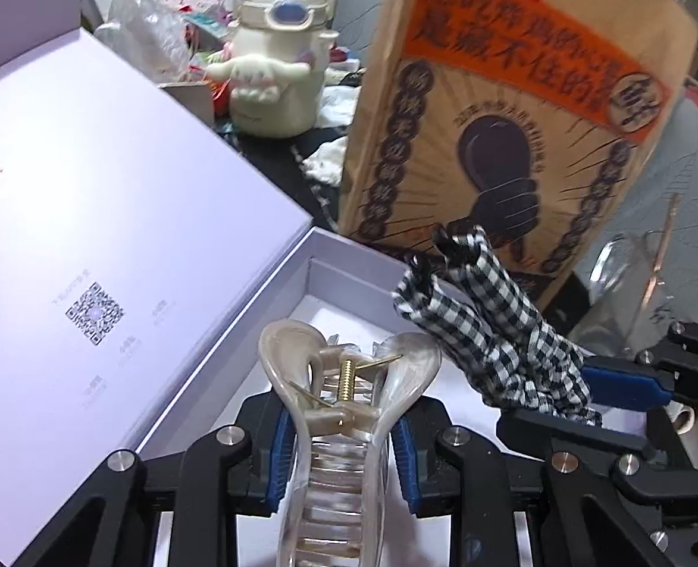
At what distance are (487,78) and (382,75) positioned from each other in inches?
1.76

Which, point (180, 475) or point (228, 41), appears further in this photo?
point (228, 41)

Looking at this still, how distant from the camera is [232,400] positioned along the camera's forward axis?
0.180 metres

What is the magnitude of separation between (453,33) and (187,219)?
0.138 meters

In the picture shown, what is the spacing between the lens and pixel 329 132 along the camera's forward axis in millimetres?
364

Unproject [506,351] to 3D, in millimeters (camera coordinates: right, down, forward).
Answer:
(47, 20, 101)

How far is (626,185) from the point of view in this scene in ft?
0.504

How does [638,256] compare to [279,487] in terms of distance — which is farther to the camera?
[638,256]

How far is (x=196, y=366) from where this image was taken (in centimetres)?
13.3

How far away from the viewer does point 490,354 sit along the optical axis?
0.100 meters

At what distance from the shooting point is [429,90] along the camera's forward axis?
0.440ft

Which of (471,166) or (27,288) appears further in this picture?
(471,166)

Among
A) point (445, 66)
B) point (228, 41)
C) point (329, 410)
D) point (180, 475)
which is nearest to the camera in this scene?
point (180, 475)

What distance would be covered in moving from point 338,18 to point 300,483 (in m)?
0.761

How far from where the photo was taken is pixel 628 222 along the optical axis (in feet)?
1.891

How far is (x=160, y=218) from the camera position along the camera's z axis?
145 mm

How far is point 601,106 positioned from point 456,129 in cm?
7.4

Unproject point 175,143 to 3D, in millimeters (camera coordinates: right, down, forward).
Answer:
(-89, -71, 162)

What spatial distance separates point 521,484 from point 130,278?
149 millimetres

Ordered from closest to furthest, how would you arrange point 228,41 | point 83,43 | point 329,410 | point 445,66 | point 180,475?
point 180,475 → point 329,410 → point 445,66 → point 83,43 → point 228,41

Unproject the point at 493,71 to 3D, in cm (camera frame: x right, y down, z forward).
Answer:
(6.0, -8.7, 12.4)

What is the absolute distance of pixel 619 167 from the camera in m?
0.146

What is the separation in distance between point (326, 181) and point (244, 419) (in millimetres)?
254
